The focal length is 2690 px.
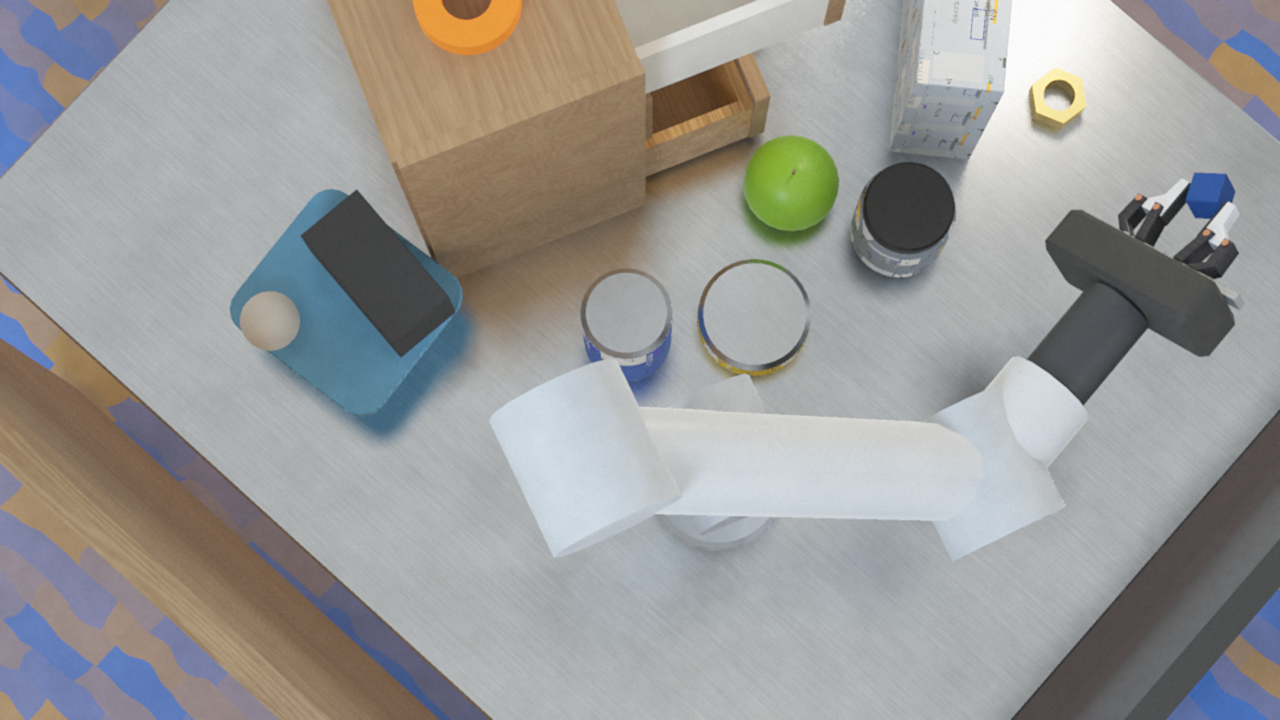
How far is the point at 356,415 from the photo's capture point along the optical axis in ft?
6.422

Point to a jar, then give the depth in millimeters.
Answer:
(903, 219), 1960 millimeters

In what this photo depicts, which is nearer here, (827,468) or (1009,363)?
(827,468)

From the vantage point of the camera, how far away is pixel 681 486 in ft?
4.912

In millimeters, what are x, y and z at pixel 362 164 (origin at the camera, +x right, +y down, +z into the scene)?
(-213, -150, 2065)

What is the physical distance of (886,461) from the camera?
1.583 m

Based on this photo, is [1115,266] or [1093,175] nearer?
[1115,266]

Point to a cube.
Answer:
(1209, 193)

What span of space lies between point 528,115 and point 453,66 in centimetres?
5.6

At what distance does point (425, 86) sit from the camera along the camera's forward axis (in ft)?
5.476

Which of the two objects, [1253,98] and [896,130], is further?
[1253,98]

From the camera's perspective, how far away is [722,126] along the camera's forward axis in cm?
198.8

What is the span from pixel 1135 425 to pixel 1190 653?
0.348 meters

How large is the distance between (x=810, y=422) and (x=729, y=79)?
47.0 cm

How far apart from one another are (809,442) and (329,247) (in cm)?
49.1

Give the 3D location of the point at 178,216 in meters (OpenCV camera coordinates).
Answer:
(-0.353, -0.110, 2.060)

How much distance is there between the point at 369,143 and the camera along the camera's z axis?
2068mm

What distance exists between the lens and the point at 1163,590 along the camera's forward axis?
2.062 meters

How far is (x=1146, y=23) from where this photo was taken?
2754mm
